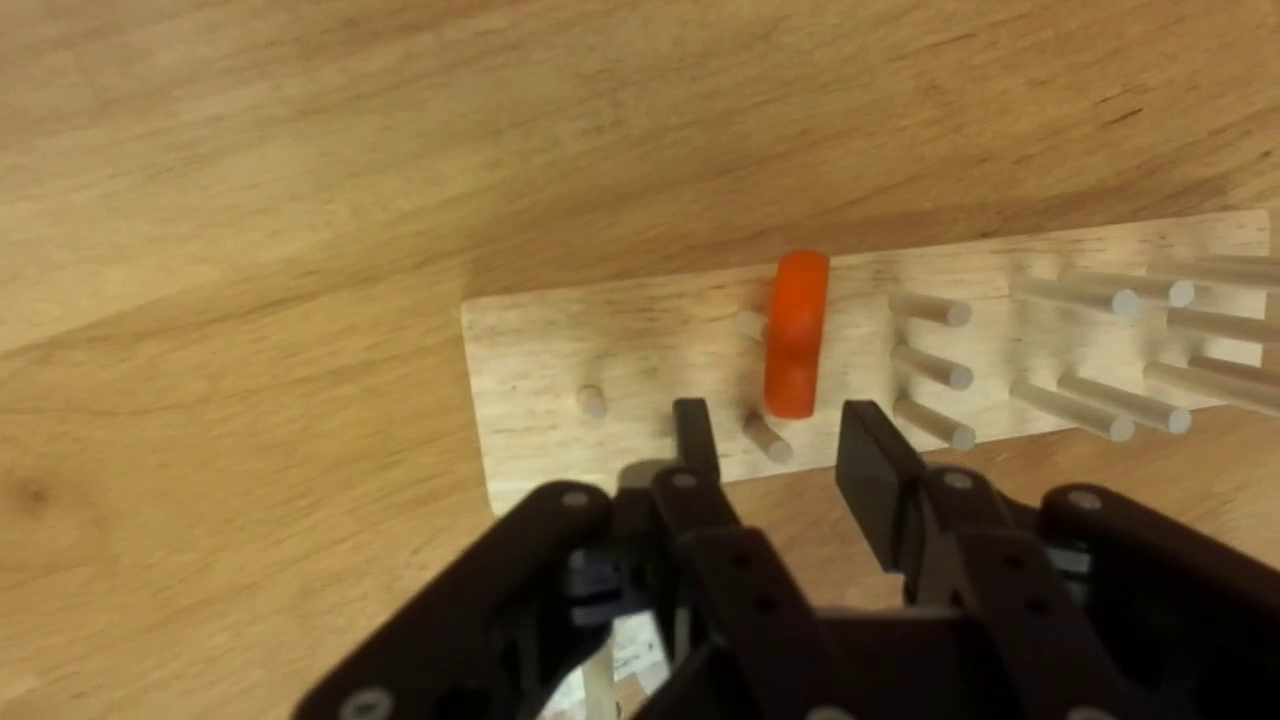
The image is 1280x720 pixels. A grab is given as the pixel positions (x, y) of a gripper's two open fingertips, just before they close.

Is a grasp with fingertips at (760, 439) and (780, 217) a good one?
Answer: No

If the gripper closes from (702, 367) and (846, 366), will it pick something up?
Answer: Yes

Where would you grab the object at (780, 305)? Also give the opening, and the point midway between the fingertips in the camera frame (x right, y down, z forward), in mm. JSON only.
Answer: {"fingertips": [[706, 329], [845, 333]], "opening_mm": 34, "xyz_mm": [32, -8, 174]}

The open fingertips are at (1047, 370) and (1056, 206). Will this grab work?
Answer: Yes

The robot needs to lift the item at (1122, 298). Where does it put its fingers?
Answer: [[1060, 230], [1068, 348]]

